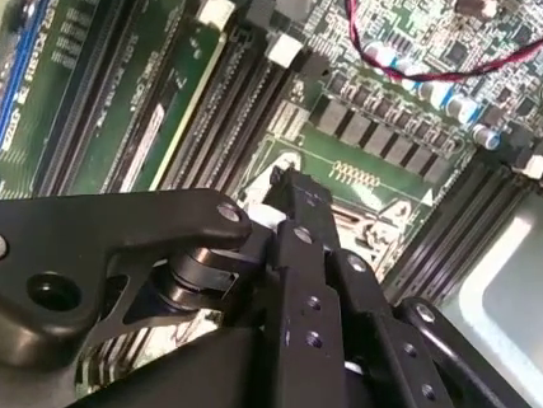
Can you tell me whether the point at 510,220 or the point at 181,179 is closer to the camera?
The point at 181,179.

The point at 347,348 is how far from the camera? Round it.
10 centimetres from the camera.

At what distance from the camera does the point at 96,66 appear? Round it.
Depth: 14 centimetres.

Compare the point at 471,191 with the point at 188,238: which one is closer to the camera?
The point at 188,238 is closer to the camera.

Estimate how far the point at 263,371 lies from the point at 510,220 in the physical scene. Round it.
About 19 centimetres apart.

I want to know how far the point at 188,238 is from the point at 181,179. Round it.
I get 7 centimetres.

